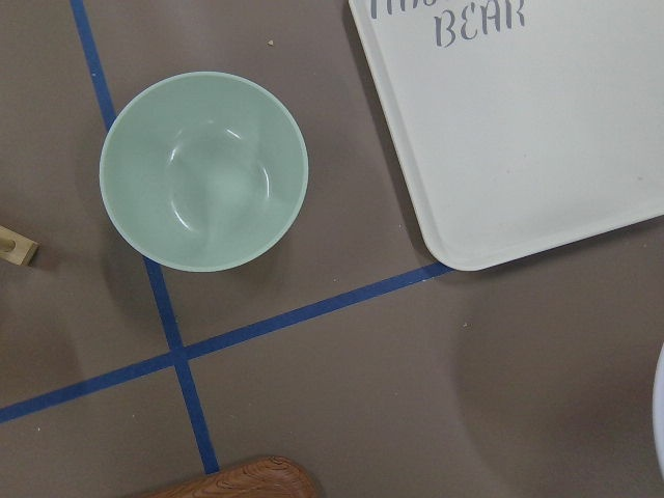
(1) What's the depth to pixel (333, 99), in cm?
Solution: About 38.2 cm from the camera.
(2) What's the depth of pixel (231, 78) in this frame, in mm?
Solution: Estimated at 323 mm.
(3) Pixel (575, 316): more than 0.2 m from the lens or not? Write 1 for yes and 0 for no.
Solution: 1
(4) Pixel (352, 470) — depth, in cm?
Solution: Maybe 34.8 cm.
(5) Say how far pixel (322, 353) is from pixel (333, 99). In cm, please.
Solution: ~19.8 cm
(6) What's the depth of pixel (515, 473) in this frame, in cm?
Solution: Looks like 35.2 cm.
